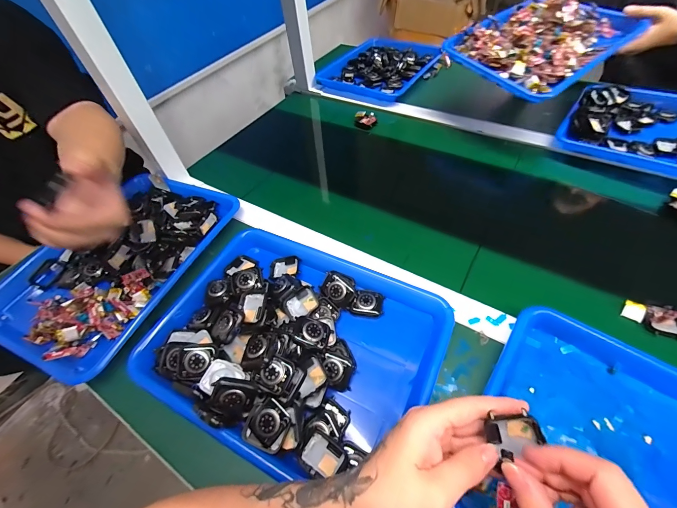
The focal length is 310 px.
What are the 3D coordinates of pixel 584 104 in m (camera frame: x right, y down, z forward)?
(0.481, -0.291, 0.599)

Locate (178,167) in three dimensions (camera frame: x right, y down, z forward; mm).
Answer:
(-302, -163, 579)

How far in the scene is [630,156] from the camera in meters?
0.53

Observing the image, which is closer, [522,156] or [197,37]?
[522,156]

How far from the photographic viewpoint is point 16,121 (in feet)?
1.74

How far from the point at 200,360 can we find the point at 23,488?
1182mm

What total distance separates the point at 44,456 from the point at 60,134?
1105mm

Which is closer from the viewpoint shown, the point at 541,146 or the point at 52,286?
the point at 52,286

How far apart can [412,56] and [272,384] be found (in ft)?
2.87

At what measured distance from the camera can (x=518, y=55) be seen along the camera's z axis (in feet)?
1.85

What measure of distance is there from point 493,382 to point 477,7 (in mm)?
1877

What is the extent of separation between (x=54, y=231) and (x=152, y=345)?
0.16 metres

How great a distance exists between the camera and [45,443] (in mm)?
1008

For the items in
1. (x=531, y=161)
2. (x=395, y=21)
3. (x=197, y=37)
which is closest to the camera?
(x=531, y=161)

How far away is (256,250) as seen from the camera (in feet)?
1.57

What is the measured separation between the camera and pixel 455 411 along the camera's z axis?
0.741 ft

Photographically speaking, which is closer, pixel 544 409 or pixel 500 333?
pixel 544 409

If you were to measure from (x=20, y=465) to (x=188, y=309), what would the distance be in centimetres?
115.9

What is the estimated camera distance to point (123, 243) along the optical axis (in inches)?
18.54

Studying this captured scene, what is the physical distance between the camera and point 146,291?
0.43 m

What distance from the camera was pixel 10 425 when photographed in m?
1.02

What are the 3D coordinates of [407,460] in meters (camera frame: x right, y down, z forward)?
(0.047, 0.142, 0.211)

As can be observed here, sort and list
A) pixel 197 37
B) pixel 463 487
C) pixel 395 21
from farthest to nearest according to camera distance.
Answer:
1. pixel 395 21
2. pixel 197 37
3. pixel 463 487
